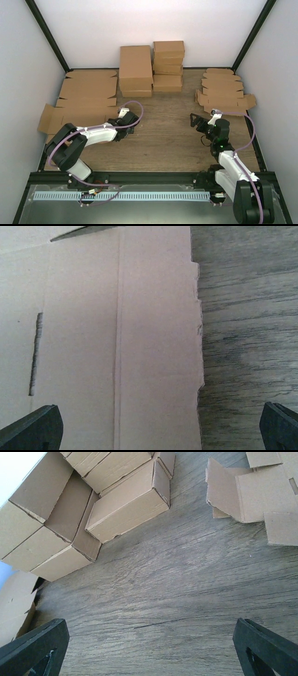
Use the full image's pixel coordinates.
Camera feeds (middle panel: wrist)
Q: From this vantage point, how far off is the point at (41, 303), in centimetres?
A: 17 centimetres
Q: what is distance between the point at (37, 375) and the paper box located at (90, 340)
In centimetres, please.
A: 4 centimetres
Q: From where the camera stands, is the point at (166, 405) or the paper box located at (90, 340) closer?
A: The point at (166, 405)
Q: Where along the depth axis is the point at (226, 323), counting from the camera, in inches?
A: 5 inches
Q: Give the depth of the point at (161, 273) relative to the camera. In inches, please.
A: 6 inches
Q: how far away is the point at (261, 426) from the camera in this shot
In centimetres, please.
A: 9 centimetres
